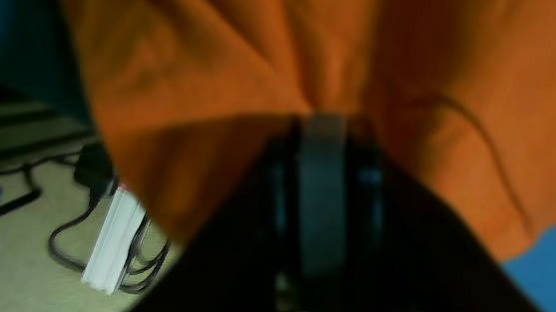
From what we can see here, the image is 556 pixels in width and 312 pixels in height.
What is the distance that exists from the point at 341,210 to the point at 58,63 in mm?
139

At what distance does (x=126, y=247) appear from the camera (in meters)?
0.990

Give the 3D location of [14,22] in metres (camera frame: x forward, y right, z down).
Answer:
(0.196, -0.087, -0.044)

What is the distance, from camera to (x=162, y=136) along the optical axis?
151mm

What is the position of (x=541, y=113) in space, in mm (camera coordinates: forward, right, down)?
(149, 75, -12)

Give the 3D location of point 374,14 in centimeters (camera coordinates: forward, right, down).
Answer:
(15.9, 2.9, -4.1)

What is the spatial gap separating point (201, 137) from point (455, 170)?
0.229ft

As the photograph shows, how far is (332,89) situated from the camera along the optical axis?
160 mm

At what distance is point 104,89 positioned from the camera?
0.153 metres

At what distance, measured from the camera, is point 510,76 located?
14.6 cm

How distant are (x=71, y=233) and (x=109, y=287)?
0.147m

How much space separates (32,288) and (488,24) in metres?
1.148

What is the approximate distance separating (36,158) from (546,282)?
424 mm

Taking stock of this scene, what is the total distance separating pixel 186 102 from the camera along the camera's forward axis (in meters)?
0.151

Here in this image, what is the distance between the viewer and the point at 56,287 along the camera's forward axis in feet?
3.639

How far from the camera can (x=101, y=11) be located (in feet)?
0.518

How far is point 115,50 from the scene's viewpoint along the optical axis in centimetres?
15.5

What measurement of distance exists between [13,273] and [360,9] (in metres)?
1.135
